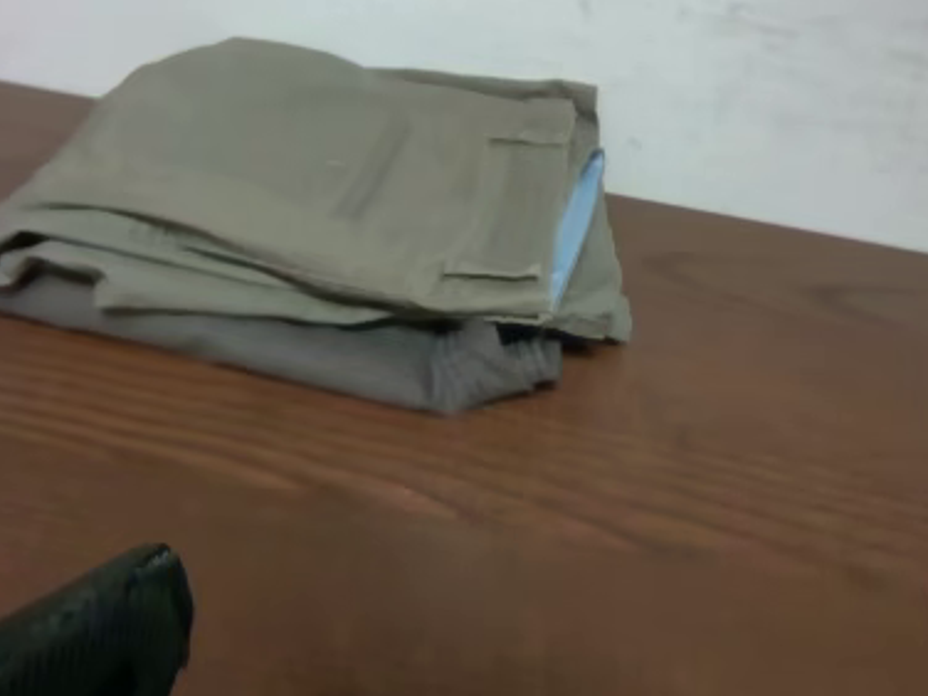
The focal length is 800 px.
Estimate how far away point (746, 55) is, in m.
0.561
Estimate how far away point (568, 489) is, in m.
0.345
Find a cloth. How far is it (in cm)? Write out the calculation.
Pixel: (440, 371)
Opposite edges: (15, 317), (553, 377)
Apparent size = √((553 − 15)² + (377 − 317)²) = 541 px
Real size ≈ 25.6 cm
Depth = focal length × real size ÷ apparent size = 800 × 25.6 ÷ 541 = 37.9 cm
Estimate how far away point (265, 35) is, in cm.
57.6
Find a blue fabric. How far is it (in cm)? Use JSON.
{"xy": [588, 191], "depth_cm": 49.2}
